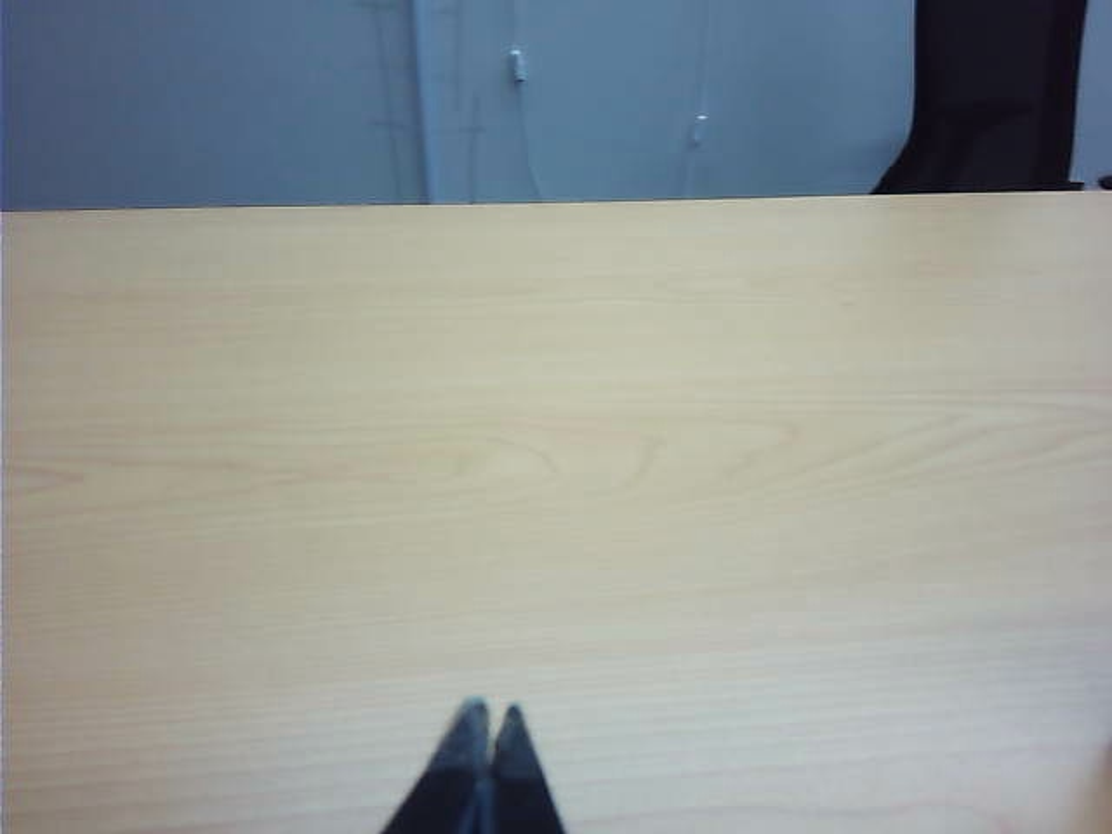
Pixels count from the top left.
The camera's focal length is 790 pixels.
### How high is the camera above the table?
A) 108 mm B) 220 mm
B

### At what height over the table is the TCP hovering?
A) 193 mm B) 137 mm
B

